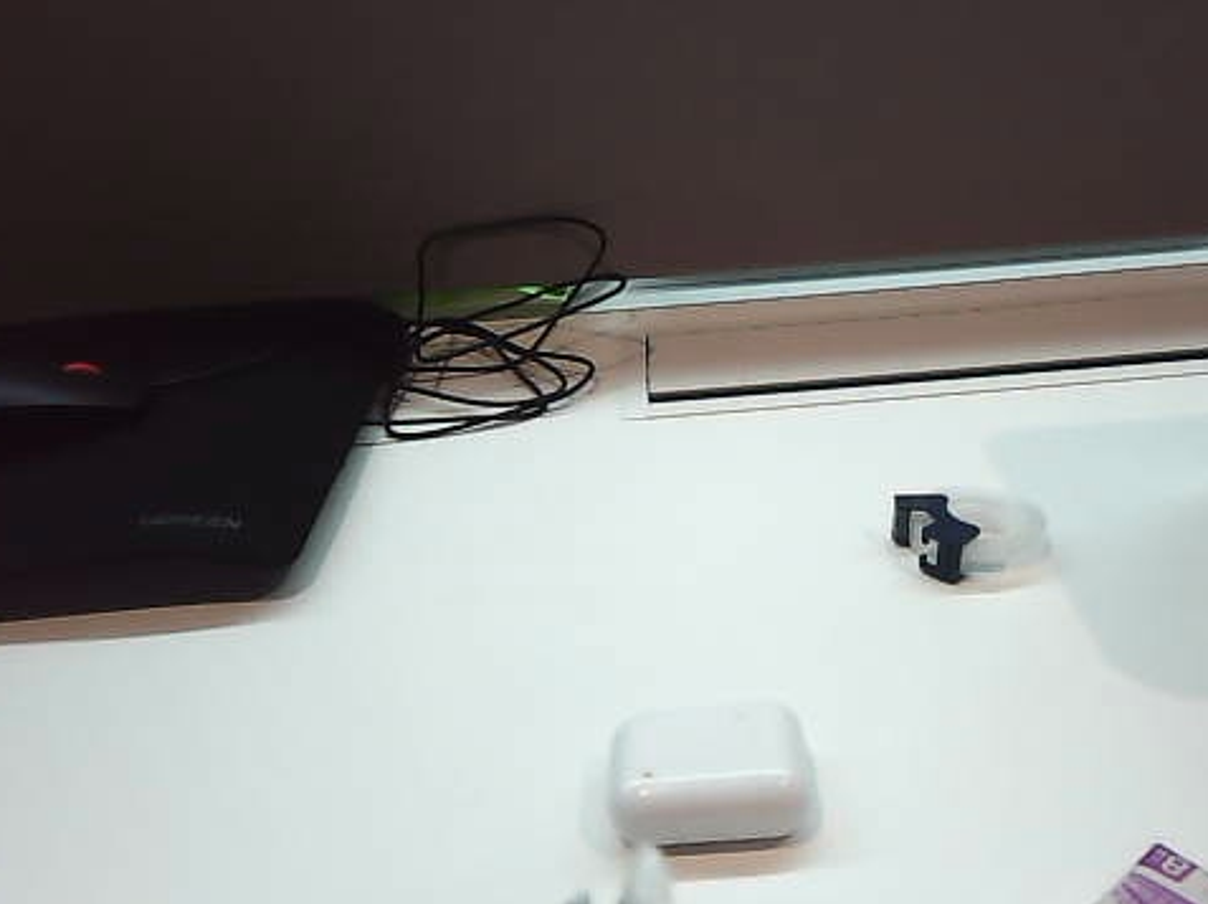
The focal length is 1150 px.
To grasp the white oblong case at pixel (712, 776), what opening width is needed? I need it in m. 0.039
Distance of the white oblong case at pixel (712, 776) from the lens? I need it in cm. 30.6
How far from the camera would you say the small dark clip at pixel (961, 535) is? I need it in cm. 41.4
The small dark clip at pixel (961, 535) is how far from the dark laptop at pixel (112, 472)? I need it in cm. 34.2
